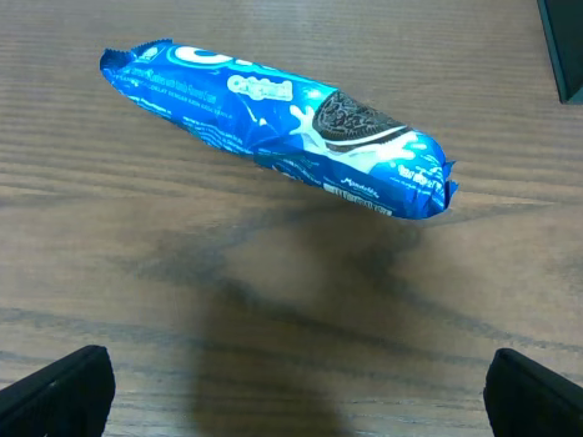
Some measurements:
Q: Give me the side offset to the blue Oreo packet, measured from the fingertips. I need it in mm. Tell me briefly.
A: 7 mm left.
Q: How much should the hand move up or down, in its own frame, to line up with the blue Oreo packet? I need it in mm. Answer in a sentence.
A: Move 33 mm up.
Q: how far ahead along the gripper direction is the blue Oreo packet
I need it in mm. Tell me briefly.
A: Close to 125 mm.
